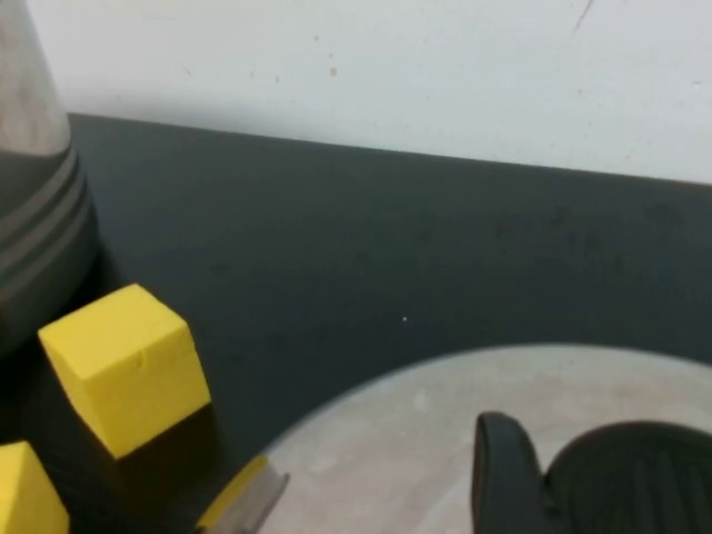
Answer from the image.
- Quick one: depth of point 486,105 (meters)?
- 0.356 m
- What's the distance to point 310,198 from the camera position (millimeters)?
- 319 mm
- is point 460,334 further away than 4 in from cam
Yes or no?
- yes
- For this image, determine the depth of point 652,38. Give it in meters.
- 0.315 m
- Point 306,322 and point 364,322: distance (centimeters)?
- 2.1 cm
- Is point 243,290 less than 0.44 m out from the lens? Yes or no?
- yes
